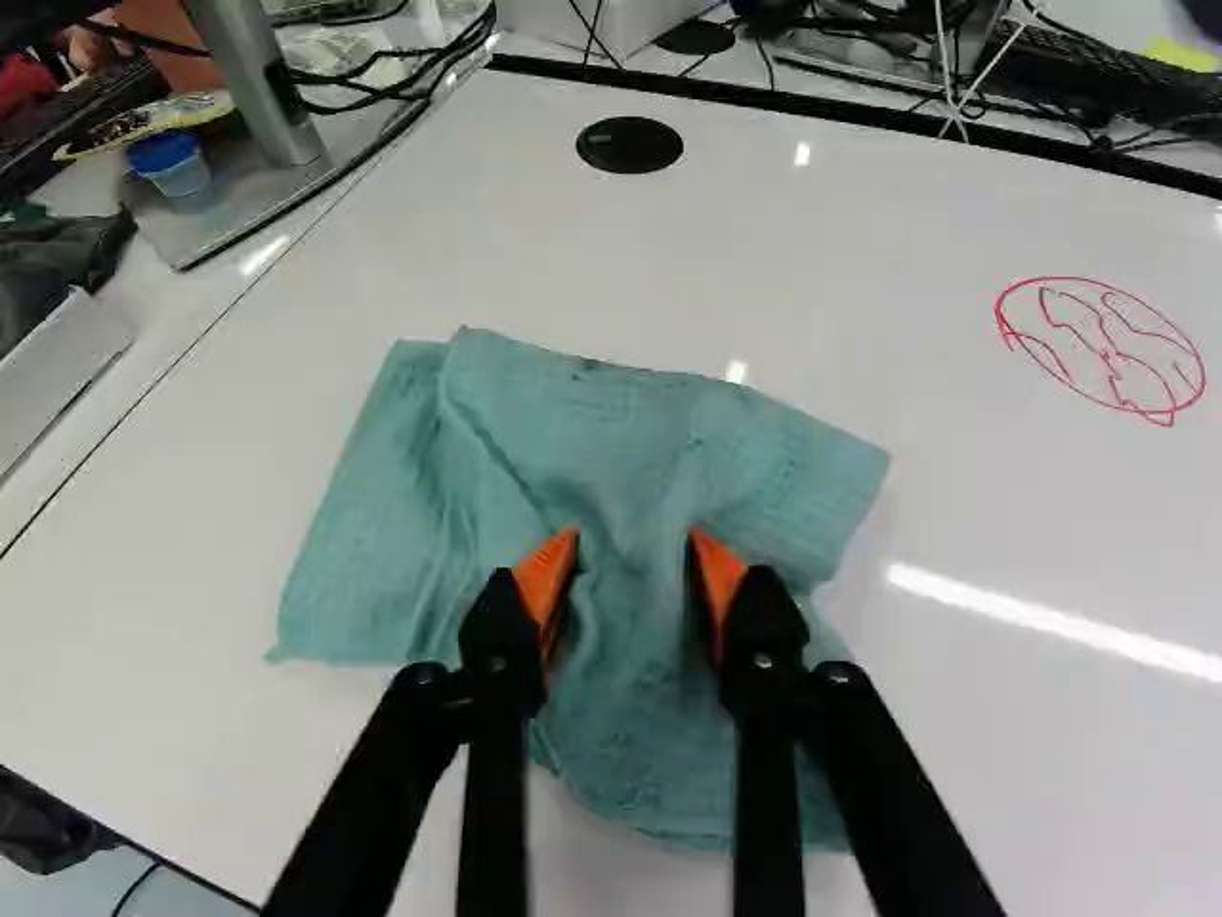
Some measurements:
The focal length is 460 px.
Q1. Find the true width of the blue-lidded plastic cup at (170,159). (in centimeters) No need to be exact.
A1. ~5cm

